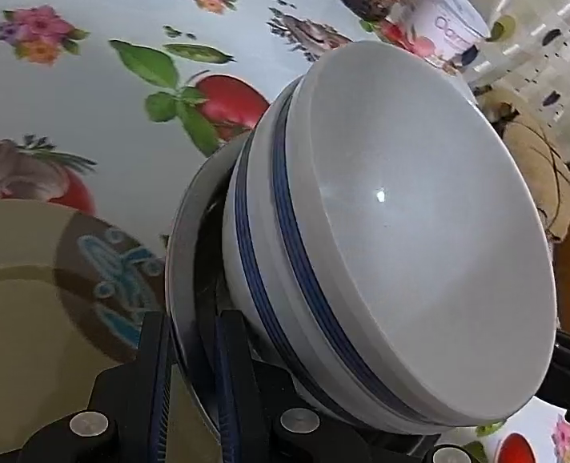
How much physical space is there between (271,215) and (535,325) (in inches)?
3.87

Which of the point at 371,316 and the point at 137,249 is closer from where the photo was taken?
the point at 371,316

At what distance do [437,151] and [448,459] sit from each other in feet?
0.357

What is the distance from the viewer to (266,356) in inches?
4.42

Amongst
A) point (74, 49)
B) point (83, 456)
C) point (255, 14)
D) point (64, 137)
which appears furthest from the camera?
point (255, 14)

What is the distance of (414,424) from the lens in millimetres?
107

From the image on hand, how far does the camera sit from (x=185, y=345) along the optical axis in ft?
0.377

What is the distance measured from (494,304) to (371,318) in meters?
0.072

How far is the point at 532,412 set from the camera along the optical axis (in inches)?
15.03

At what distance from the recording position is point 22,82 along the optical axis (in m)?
0.238

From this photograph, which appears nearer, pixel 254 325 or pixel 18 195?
pixel 254 325

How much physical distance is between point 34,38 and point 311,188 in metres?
0.249

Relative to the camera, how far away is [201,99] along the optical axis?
31.5cm

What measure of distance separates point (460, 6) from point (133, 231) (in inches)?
21.53

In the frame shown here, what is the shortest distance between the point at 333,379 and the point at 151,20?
0.308 m

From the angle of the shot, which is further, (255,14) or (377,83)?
(255,14)

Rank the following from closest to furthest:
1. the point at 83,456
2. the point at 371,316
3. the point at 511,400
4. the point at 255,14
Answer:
the point at 83,456 < the point at 371,316 < the point at 511,400 < the point at 255,14

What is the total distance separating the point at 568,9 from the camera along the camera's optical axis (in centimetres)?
66.0

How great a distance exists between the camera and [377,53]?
138 mm

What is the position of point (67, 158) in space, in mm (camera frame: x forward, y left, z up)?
(235, 112, 38)

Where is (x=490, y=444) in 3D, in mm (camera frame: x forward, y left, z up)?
(328, -163, -160)

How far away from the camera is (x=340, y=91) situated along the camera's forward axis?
12.8 cm

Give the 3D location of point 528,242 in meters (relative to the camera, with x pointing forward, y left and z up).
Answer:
(0.160, -0.087, -0.005)
